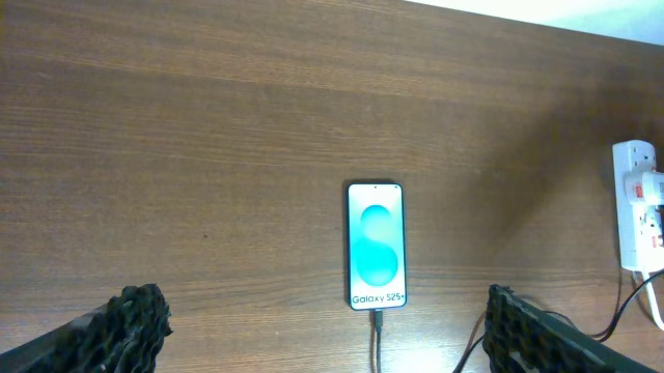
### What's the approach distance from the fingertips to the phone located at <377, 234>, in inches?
11.3 inches.

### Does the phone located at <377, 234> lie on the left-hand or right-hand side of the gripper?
Right for the phone located at <377, 234>.

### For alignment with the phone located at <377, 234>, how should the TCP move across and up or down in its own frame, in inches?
You'd move 2.2 inches right and 6.7 inches down.

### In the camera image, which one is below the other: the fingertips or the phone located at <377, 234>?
The fingertips appear below the phone located at <377, 234> in the camera image.

